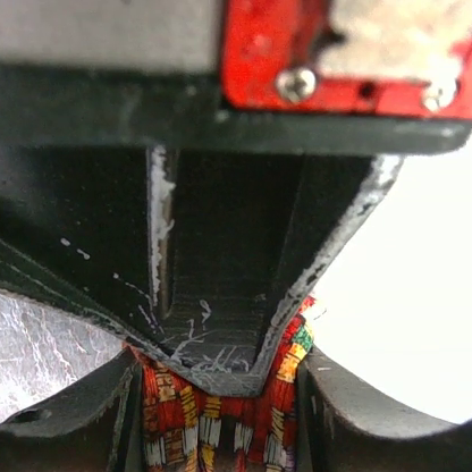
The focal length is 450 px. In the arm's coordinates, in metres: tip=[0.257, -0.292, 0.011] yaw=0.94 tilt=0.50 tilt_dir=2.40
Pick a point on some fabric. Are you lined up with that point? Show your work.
Fabric: at (204, 441)
Going straight down, the gripper lands at: (222, 329)
Gap right in the image ≈ -0.006 m
Gap up in the image ≈ -0.005 m
Image right, in the arm's axes = (cos(yaw), sin(yaw)) = (cos(0.94), sin(0.94)) = (0.590, 0.808)
Image up, in the arm's axes = (-sin(yaw), cos(yaw)) = (-0.808, 0.590)
Move = gap right × image right + gap up × image up = -0.006 × (0.590, 0.808) + (-0.005) × (-0.808, 0.590) = (0.001, -0.008) m
Goal = tip + move = (0.257, -0.292) + (0.001, -0.008) = (0.258, -0.300) m
Distance to move = √(0.001² + (-0.008)²) = 0.008 m
Lined up (within 0.02 m)? 0.008 < 0.02, so yes
